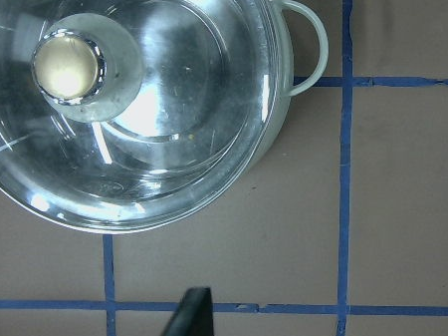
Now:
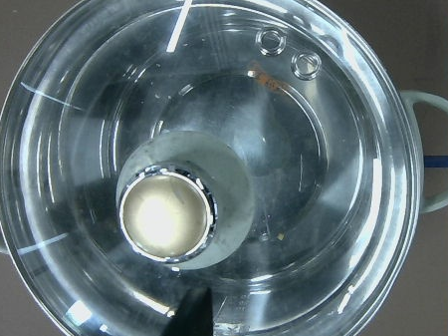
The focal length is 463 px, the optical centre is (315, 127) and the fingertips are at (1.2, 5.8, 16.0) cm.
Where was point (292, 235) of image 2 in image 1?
[200, 135]
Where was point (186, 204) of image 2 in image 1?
[81, 57]
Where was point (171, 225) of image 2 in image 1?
[69, 73]
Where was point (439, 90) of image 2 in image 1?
[330, 20]
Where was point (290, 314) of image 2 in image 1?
[180, 184]
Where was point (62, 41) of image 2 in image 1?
out of view
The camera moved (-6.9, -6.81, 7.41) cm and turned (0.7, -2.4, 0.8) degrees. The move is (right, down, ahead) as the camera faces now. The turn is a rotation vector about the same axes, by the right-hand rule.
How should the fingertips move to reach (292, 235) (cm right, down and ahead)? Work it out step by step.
Same point in image 1: (200, 135)
Lens distortion: small
With the camera's turn undone = (200, 135) rotated by (-0.7, 2.4, -0.8) degrees = (221, 142)
Disparity in y = 142 - 235 = -93 px
Pixels from centre = 142 - 127 = 15 px
Depth = (focal length * move down - pixels from centre * move ahead) / disparity = (463 * (-6.81) - 15 * 7.41) / (-93) = (-3153.03 - 111.15) / (-93) = -3264.18 / (-93) = 35.1 cm
Right of the camera = (x - centre x) * depth / focal length = (292 - 315) * 35.1 / 463 = -1.7 cm
Down from the camera = (y - centre y) * depth / focal length = (235 - 127) * 35.1 / 463 = 8.2 cm
From the fingertips = (right, down, depth) - fingertips = (-1.7, 8.2, 35.1) - (1.2, 5.8, 16.0) = (-2.9, 2.4, 19.1) cm
Between the fingers? no
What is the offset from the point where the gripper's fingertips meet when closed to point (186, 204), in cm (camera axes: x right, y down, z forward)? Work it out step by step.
Same point in image 1: (81, 57)
Lens distortion: small
With the camera's turn undone = (81, 57) rotated by (-0.7, 2.4, -0.8) degrees = (104, 67)
Disparity in y = 67 - 204 = -137 px
Pixels from centre = 67 - 127 = -60 px
Depth = (focal length * move down - pixels from centre * move ahead) / disparity = (463 * (-6.81) - (-60) * 7.41) / (-137) = (-3153.03 - (-444.6)) / (-137) = -2708.43 / (-137) = 19.8 cm
Right of the camera = (x - centre x) * depth / focal length = (186 - 315) * 19.8 / 463 = -5.5 cm
Down from the camera = (y - centre y) * depth / focal length = (204 - 127) * 19.8 / 463 = 3.3 cm
From the fingertips = (right, down, depth) - fingertips = (-5.5, 3.3, 19.8) - (1.2, 5.8, 16.0) = (-6.7, -2.5, 3.8) cm
Between the fingers? no
